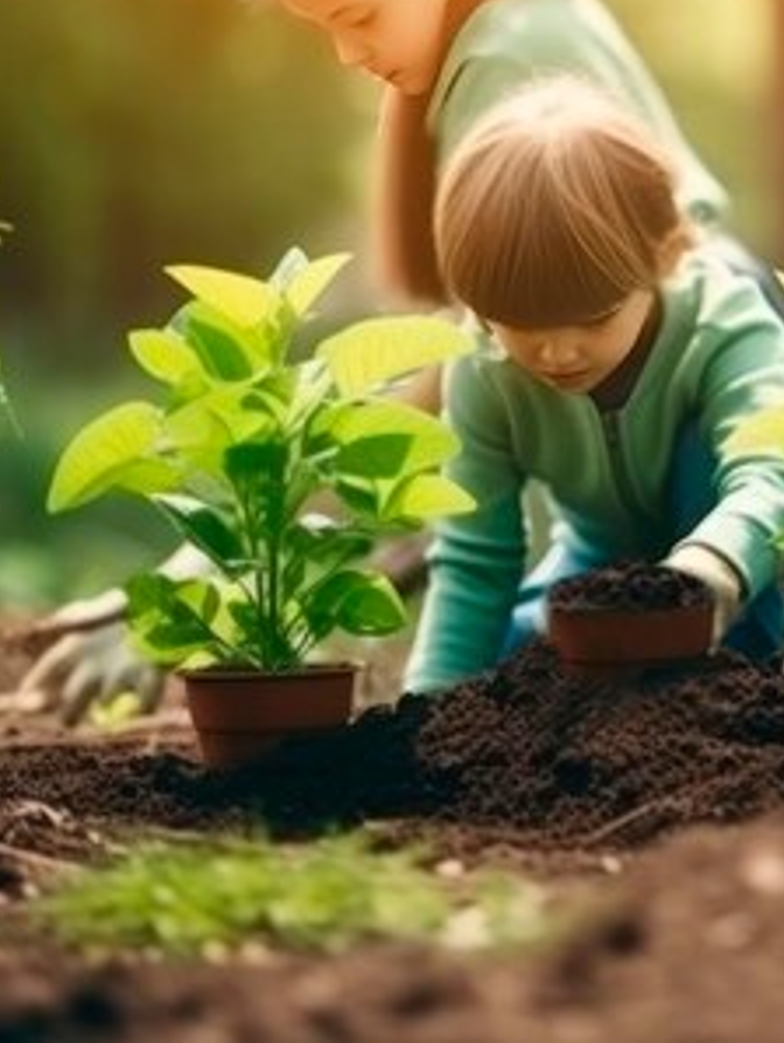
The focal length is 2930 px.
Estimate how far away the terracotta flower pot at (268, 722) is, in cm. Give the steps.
Opposite edges: (188, 715), (354, 707)
Physical size ≈ 26.0 cm
Size in the image = √((354 - 188)² + (715 - 707)²) = 166 px
Distance from the camera = focal length · physical size / size in the image = 2930 · 26.0 / 166 = 458.9 cm
